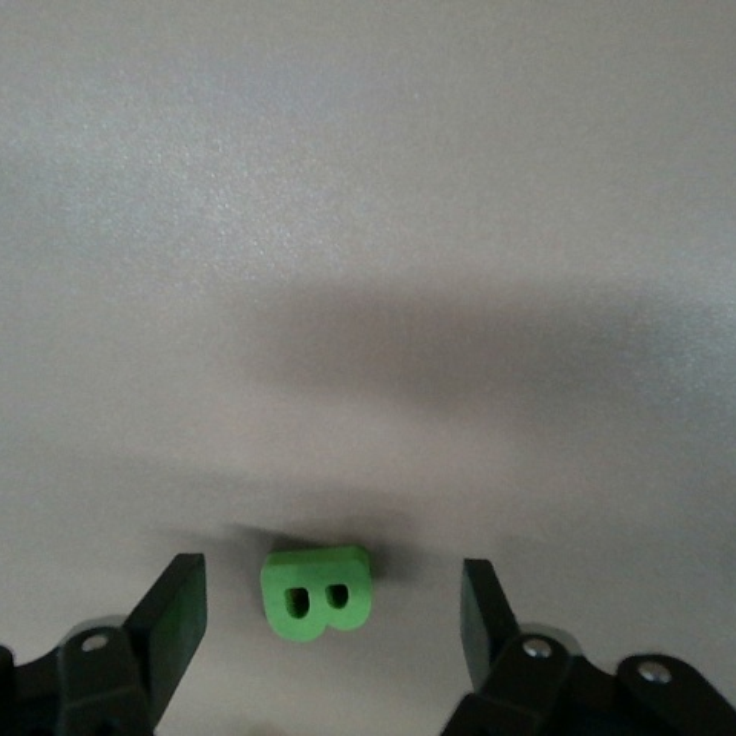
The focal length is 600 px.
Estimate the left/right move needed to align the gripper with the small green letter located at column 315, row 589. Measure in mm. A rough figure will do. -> left by 5
